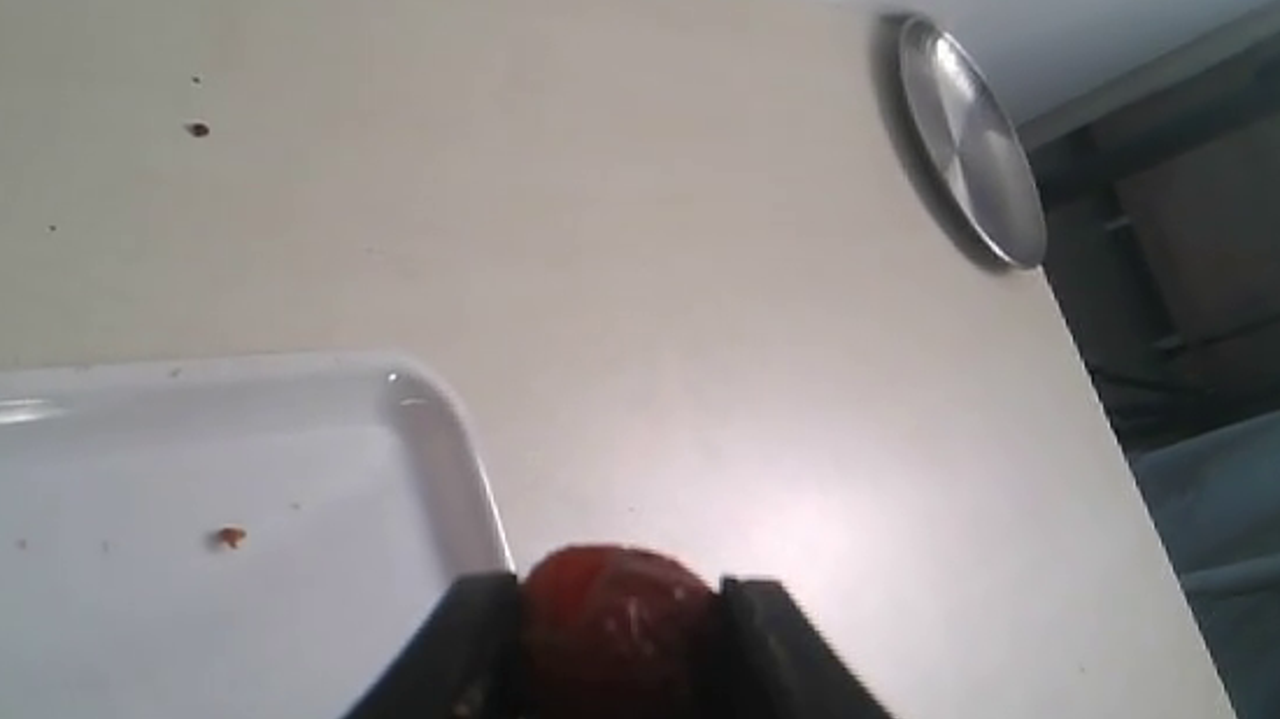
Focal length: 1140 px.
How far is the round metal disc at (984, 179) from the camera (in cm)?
83.2
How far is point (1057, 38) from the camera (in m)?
1.07
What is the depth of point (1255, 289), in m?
3.42
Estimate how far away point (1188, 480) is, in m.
2.08
